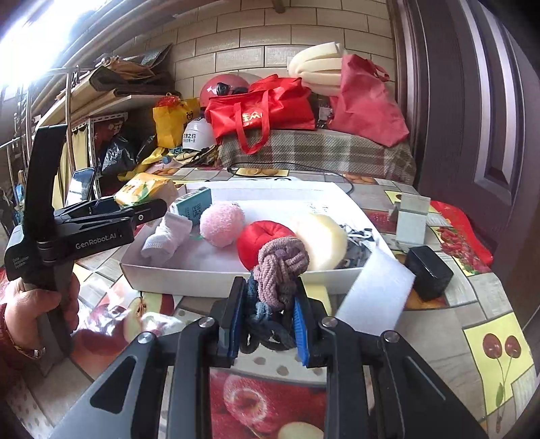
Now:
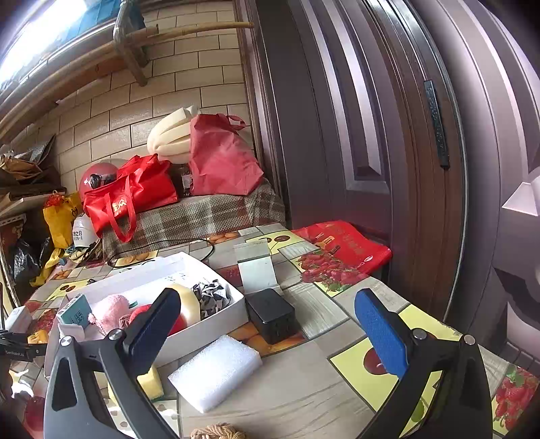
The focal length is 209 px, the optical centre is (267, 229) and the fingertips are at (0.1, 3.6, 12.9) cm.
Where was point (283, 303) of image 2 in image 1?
[443, 264]
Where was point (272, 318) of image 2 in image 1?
[439, 275]
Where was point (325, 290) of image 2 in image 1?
[461, 267]
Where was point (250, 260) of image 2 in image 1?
[410, 213]
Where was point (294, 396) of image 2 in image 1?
[438, 355]
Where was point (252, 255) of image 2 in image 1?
[415, 209]
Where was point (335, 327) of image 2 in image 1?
[468, 303]
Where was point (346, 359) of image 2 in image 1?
[473, 334]
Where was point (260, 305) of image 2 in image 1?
[424, 259]
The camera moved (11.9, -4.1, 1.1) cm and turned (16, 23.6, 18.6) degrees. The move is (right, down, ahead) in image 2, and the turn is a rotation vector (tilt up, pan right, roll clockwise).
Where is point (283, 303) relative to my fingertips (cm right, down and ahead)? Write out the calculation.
In image 1: (443, 264)
Lens distortion: too large to triangulate
Estimated depth ≈ 23.3 cm
Right of the camera ≈ 1.9 cm
Down from the camera ≈ 8.6 cm
From the fingertips = (right, down, depth) - fingertips = (1.9, 8.6, 23.3) - (0.1, 3.6, 12.9) = (1.8, 5.0, 10.4) cm
Would the fingertips close on that exact spot? no
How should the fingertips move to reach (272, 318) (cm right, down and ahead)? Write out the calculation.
In image 1: (439, 275)
Lens distortion: too large to triangulate
Estimated depth ≈ 20.9 cm
Right of the camera ≈ 0.5 cm
Down from the camera ≈ 9.5 cm
From the fingertips = (right, down, depth) - fingertips = (0.5, 9.5, 20.9) - (0.1, 3.6, 12.9) = (0.4, 5.9, 8.0) cm
Would the fingertips close on that exact spot? no
